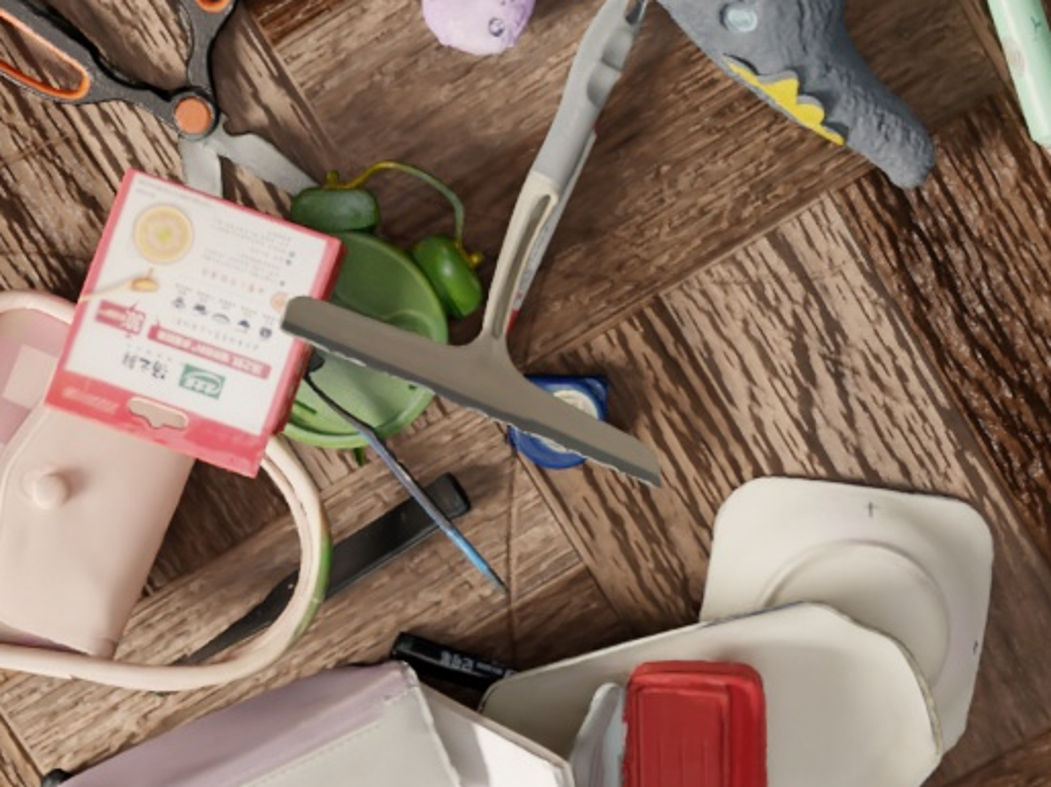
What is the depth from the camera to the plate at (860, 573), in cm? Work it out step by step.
Opposite edges: (706, 582), (985, 630)
True span parallel to the image plane ≈ 16.0 cm
Apparent span = √((985 - 706)² + (630 - 582)²) = 283 px
Focal length ≈ 1880 px
Depth = focal length × true span / apparent span = 1880 × 16.0 / 283 = 106.3 cm
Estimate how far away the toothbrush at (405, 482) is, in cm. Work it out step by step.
Opposite edges: (309, 355), (500, 592)
True span parallel to the image plane ≈ 16.1 cm
Apparent span = √((500 - 309)² + (592 - 355)²) = 304 px
Depth = focal length × true span / apparent span = 1880 × 16.1 / 304 = 99.6 cm
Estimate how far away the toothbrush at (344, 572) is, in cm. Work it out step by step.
Opposite edges: (185, 664), (463, 488)
True span parallel to the image plane ≈ 18.5 cm
Apparent span = √((463 - 185)² + (664 - 488)²) = 329 px
Depth = focal length × true span / apparent span = 1880 × 18.5 / 329 = 105.7 cm
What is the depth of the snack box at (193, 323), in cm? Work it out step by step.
Opposite edges: (238, 204), (153, 442)
True span parallel to the image plane ≈ 12.7 cm
Apparent span = √((238 - 153)² + (442 - 204)²) = 253 px
Depth = focal length × true span / apparent span = 1880 × 12.7 / 253 = 94.4 cm
